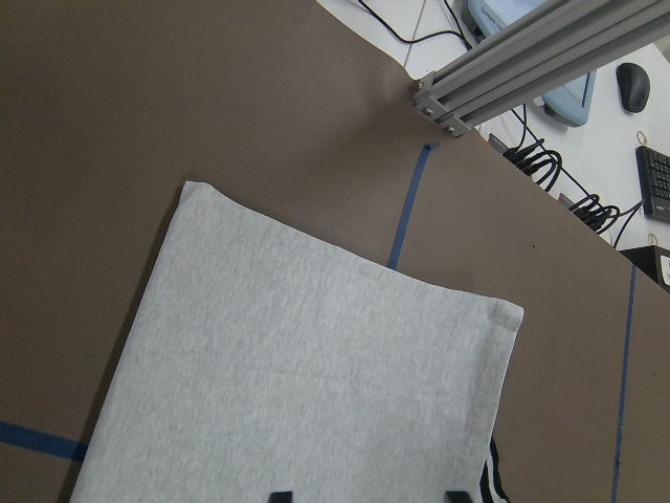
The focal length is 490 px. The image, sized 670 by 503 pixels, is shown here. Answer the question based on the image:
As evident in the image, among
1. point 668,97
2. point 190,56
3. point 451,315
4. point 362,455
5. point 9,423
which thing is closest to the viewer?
point 9,423

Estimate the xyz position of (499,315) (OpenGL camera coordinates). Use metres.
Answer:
(0.171, -0.064, -0.506)

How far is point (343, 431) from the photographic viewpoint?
38.4 centimetres

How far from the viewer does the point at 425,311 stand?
0.451m

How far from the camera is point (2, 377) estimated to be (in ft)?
0.885

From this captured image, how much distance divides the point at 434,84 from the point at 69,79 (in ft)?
1.016

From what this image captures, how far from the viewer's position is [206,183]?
0.349 m

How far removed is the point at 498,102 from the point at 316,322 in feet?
0.858

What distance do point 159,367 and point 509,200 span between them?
415 mm

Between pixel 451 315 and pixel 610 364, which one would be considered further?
pixel 610 364

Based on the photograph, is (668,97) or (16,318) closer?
(16,318)

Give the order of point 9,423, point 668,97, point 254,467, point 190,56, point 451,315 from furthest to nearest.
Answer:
1. point 668,97
2. point 451,315
3. point 190,56
4. point 254,467
5. point 9,423

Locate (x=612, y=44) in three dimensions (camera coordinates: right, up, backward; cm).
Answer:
(20.6, 15.6, -36.0)

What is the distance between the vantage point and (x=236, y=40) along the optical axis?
1.278 feet

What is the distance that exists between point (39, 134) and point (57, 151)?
0.045ft

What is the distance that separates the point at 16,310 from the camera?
0.279 metres

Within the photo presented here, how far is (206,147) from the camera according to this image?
36.1 centimetres

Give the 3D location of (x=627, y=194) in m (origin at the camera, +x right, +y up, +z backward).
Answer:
(0.560, 0.115, -0.932)

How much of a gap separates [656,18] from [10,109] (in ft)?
1.404

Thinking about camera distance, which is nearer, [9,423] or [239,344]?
[9,423]

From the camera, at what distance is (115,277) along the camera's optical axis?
312mm

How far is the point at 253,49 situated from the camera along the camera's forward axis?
39.8 centimetres

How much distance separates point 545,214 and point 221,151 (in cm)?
41.0
